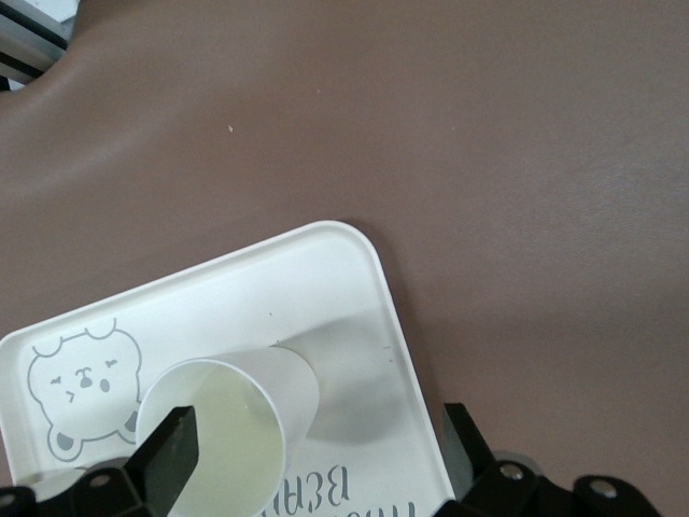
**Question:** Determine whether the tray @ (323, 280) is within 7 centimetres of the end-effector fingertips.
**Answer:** no

